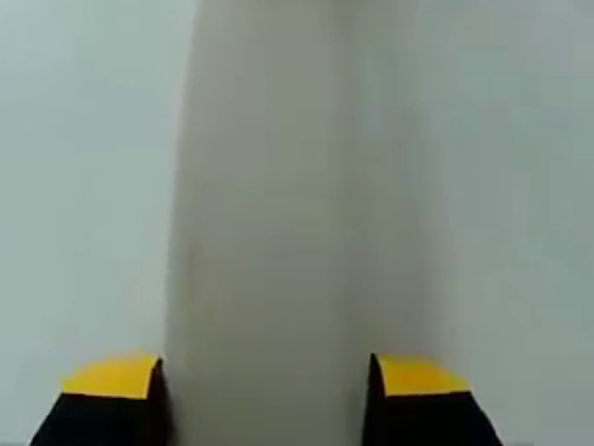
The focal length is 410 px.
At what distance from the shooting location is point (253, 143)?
0.135 m

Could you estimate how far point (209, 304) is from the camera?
120 mm

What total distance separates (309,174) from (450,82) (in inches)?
2.80

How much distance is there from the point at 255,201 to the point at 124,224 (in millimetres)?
51

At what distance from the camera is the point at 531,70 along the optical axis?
5.85 inches

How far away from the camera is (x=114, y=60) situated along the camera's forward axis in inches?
5.98

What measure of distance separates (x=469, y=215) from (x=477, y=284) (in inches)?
0.99

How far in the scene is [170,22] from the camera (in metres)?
0.155

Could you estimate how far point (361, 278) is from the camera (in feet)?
0.439

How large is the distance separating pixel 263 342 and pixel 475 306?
74mm

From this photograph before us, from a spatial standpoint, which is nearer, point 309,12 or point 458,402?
point 458,402

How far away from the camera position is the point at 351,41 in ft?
0.496

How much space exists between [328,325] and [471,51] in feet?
0.407

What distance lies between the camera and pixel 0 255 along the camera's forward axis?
0.137 meters

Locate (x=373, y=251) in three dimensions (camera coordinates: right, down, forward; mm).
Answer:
(26, 10, 136)

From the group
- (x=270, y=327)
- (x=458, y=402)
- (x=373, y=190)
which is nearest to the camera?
(x=458, y=402)

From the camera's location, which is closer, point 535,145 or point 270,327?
point 270,327

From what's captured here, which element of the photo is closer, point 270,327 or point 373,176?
point 270,327

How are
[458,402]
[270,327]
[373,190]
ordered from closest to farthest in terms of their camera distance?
[458,402] < [270,327] < [373,190]

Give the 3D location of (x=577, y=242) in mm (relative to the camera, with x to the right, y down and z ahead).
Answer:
(112, 11, 135)

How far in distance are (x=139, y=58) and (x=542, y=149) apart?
172 millimetres

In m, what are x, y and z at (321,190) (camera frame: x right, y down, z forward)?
(0.008, -0.011, 0.132)

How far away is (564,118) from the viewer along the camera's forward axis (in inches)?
5.68
